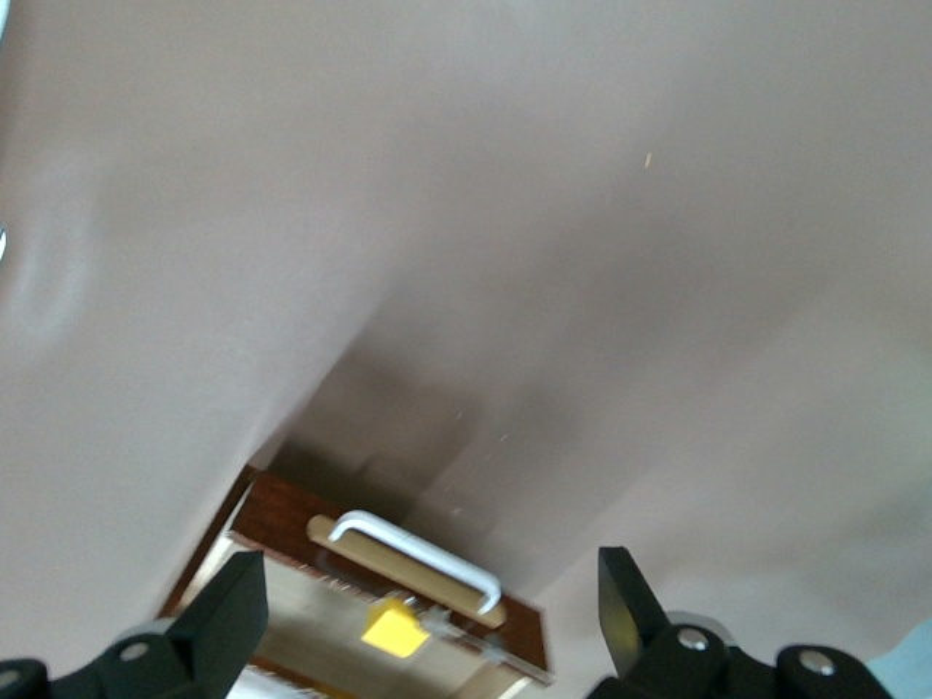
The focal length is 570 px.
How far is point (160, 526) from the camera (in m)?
0.700
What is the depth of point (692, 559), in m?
0.699
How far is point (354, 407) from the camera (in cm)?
60.7
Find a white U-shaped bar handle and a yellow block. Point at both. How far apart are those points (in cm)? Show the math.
White U-shaped bar handle: pixel (357, 520), depth ≈ 48.3 cm
Yellow block: pixel (393, 629), depth ≈ 51.2 cm
Difference in the image plane ≈ 11.2 cm
Depth difference = 51.2 − 48.3 = 2.9 cm
Total distance = √(difference in the image plane² + depth difference²) = √(11.2² + 2.9²) = 11.6 cm
